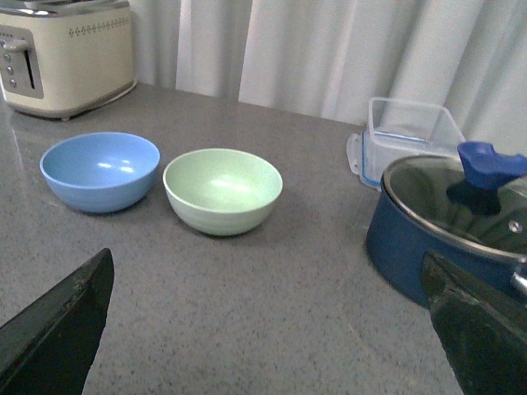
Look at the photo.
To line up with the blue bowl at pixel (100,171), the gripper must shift left.
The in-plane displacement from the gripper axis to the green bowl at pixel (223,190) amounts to 0.02 meters left and 0.19 meters down.
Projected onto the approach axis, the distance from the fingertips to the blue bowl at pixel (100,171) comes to 0.34 meters.
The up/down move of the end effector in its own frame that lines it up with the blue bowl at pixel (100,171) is 0.17 meters down.
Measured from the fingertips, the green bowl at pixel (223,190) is 0.38 meters away.
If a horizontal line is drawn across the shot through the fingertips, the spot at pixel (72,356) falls below it.
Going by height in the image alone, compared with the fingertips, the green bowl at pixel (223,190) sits higher.
